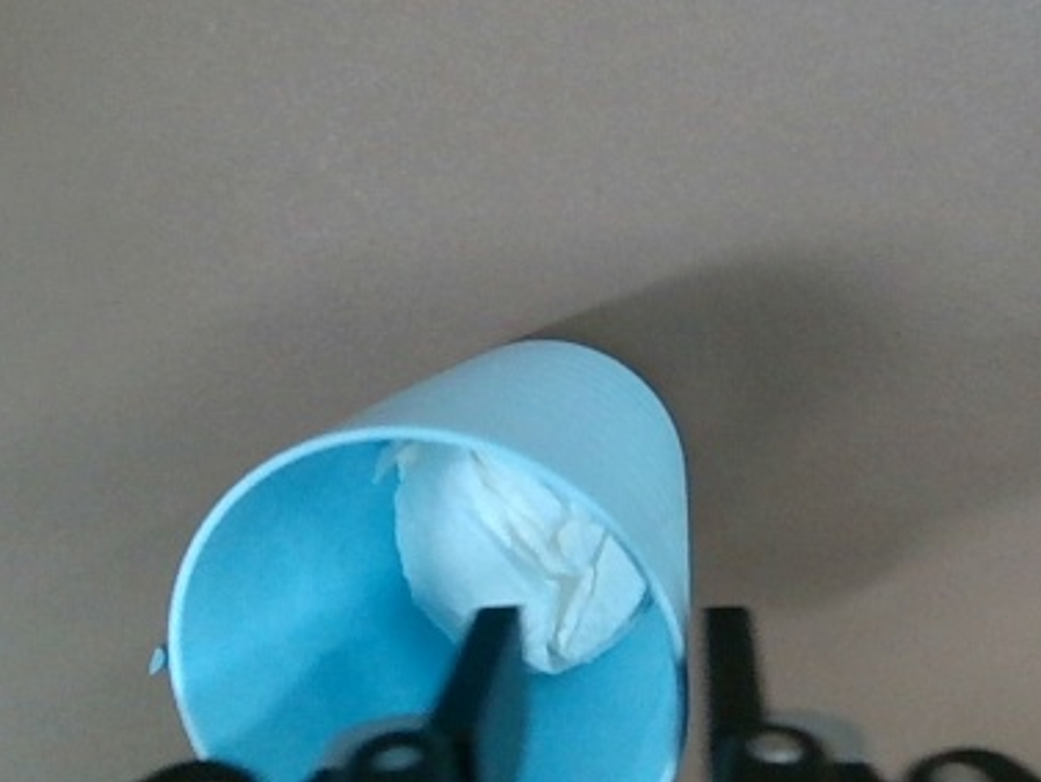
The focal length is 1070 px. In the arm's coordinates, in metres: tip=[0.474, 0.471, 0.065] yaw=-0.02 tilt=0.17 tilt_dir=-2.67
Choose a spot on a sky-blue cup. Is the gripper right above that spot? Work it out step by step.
Sky-blue cup: pixel (299, 636)
Where the gripper would land: (674, 497)
Offset right in the image ≈ -0.054 m
Offset up in the image ≈ -0.003 m
Image right, in the arm's axes = (cos(yaw), sin(yaw)) = (cos(-0.02), sin(-0.02)) = (1.000, -0.020)
Image up, in the arm's axes = (-sin(yaw), cos(yaw)) = (0.020, 1.000)
Move = offset right × image right + offset up × image up = -0.054 × (1.000, -0.020) + (-0.003) × (0.020, 1.000) = (-0.054, -0.002) m
Target = tip + move = (0.474, 0.471) + (-0.054, -0.002) = (0.420, 0.469) m
Distance to move = √((-0.054)² + (-0.002)²) = 0.054 m
Lined up (within 0.02 m)? 0.054 ≥ 0.02, so no
